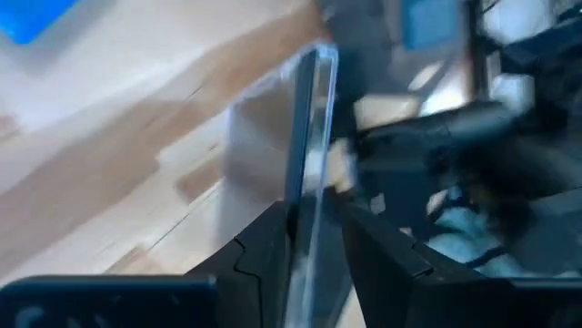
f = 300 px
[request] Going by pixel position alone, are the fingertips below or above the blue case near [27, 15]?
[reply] below
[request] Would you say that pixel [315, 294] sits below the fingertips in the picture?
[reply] yep
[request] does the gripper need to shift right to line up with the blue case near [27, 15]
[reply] nope
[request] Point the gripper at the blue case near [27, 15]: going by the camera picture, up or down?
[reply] up
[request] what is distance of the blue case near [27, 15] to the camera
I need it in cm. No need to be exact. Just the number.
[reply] 14
